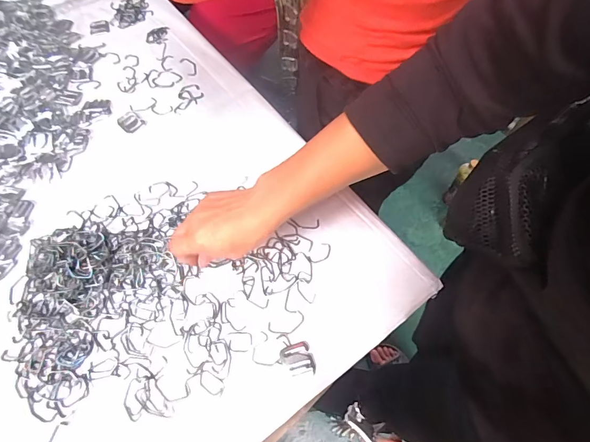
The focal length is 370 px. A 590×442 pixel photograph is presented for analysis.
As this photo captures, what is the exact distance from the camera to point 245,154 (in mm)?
513

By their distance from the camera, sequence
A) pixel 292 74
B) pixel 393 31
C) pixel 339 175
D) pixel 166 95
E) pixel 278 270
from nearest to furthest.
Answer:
pixel 339 175, pixel 393 31, pixel 278 270, pixel 166 95, pixel 292 74

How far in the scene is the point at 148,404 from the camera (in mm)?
369

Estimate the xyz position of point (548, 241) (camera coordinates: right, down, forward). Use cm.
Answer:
(18.9, 1.5, 28.0)

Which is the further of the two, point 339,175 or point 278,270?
point 278,270

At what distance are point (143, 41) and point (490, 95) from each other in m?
0.561

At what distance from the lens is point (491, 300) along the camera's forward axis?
0.329 meters

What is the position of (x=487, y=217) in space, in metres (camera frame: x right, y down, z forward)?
(0.165, -0.003, 0.320)

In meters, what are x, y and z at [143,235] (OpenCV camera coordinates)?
(-0.183, 0.018, 0.450)

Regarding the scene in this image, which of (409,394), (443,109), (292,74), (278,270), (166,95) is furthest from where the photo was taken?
(292,74)

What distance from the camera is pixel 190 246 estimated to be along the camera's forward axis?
36.3cm

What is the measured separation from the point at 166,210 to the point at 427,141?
1.053ft

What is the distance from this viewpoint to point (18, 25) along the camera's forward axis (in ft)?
2.057

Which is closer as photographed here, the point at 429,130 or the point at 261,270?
the point at 429,130

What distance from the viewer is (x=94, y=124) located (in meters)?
0.534

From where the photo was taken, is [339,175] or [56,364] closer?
[339,175]

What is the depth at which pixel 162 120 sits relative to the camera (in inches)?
21.43

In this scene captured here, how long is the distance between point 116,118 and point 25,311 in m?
0.282

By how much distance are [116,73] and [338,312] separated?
49.7 cm

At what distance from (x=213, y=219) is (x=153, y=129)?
9.88 inches

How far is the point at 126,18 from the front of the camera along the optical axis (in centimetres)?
64.1

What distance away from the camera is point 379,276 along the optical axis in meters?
0.425

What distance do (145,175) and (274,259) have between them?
21.1 cm
